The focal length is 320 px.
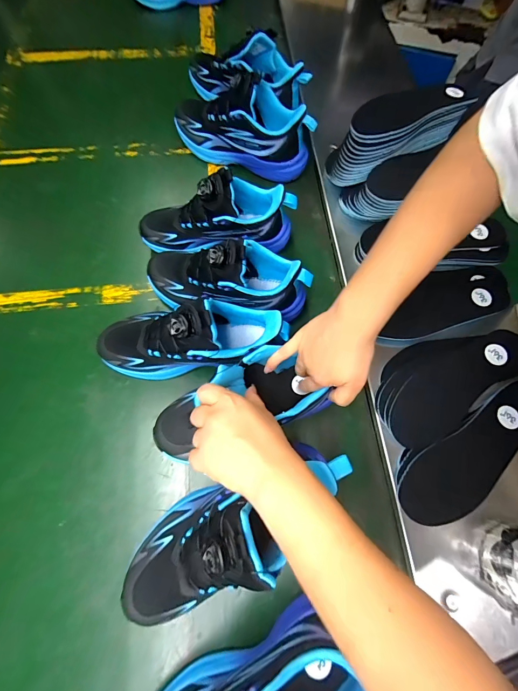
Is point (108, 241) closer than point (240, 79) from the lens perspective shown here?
No

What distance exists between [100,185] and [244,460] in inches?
21.88

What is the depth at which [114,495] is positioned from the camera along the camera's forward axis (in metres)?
0.404

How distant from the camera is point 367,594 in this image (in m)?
0.196

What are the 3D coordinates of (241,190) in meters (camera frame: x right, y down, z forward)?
(-0.024, -0.232, 0.456)

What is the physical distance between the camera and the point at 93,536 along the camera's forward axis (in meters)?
0.393

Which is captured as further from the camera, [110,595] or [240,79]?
[240,79]

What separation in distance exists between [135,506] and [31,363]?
0.241 metres

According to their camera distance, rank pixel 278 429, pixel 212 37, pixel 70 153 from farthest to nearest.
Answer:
pixel 212 37 → pixel 70 153 → pixel 278 429

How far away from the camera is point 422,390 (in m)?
0.414

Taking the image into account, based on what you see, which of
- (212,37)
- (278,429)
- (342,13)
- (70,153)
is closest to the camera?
(278,429)

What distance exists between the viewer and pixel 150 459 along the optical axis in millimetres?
421

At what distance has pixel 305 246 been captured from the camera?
503mm

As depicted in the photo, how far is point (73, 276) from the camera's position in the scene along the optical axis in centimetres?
51.8

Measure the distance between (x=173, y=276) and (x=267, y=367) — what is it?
0.632ft

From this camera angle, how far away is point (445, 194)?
242 mm

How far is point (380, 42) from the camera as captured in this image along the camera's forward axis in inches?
36.09

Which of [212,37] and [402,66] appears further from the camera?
[402,66]

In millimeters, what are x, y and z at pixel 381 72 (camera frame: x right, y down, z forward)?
(451, -1005, 1077)

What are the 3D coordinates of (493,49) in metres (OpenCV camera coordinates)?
(0.513, -0.648, 0.631)

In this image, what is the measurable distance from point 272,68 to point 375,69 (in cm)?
83.6

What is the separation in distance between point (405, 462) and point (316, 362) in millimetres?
174

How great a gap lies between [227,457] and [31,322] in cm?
39.4
